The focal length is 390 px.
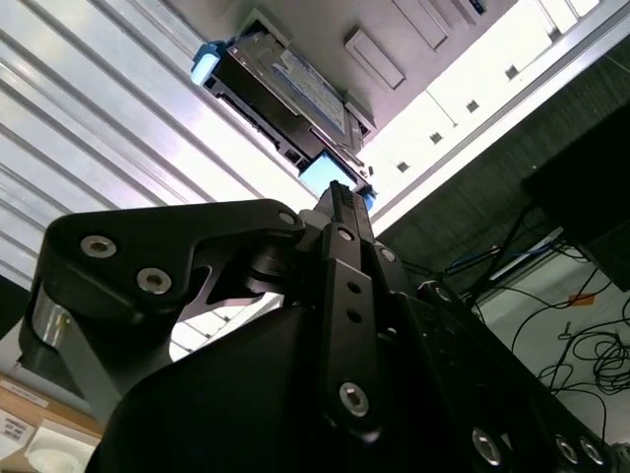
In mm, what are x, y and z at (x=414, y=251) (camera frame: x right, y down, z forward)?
(361, 63, 1391)

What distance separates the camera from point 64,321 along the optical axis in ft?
0.24

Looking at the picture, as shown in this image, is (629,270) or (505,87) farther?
(629,270)

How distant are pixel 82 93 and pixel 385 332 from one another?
1.210ft

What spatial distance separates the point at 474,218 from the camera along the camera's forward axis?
1.32m

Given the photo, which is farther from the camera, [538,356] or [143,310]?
[538,356]

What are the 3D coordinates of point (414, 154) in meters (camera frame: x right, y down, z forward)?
(0.095, -0.075, 0.367)

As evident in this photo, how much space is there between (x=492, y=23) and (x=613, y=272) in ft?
3.21

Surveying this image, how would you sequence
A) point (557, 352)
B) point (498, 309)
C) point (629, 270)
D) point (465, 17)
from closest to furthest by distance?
point (465, 17) < point (629, 270) < point (498, 309) < point (557, 352)

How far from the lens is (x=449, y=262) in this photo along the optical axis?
1411 millimetres

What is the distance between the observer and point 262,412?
62 mm

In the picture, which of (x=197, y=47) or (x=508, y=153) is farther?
(x=508, y=153)

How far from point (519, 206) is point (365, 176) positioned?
4.115 ft

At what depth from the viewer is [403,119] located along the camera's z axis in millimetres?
350

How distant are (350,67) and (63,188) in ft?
1.01

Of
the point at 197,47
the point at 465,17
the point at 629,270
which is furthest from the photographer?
the point at 629,270

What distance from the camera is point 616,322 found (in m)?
1.36

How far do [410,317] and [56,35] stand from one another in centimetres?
38.0

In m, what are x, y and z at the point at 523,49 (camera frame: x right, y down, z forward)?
(0.172, -0.151, 0.316)

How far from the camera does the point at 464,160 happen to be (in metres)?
0.37

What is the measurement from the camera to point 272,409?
63 millimetres

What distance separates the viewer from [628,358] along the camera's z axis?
1440 mm
